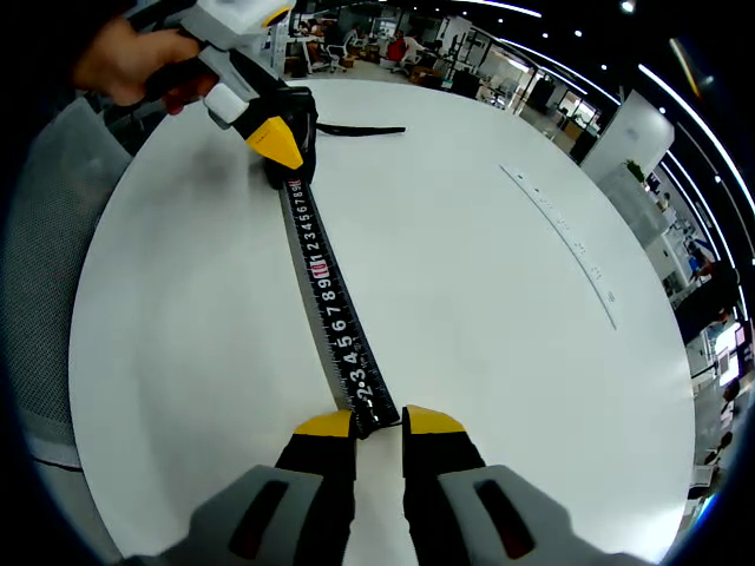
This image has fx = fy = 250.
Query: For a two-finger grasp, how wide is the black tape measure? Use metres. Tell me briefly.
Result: I'd estimate 0.028 m.
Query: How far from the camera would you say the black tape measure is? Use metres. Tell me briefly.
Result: 0.124 m.
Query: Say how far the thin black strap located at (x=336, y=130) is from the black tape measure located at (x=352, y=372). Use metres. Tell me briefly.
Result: roughly 0.288 m
